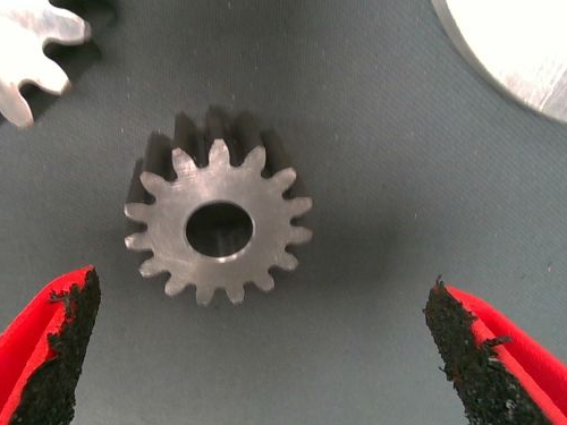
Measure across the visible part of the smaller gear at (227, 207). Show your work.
Physical size ≈ 4.1 cm
Edge pixels: (125, 207), (311, 207)
Size in pixels = 311 - 125 = 186 px
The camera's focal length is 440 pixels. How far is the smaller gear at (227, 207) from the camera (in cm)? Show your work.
Depth = focal length · physical size / size in pixels = 440 · 4.1 / 186 = 9.7 cm
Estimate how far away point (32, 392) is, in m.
0.07
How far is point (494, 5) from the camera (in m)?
0.10
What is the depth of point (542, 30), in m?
0.10
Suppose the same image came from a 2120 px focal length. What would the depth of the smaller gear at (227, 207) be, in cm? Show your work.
Depth = focal length · physical size / size in pixels = 2120 · 4.1 / 186 = 46.7 cm
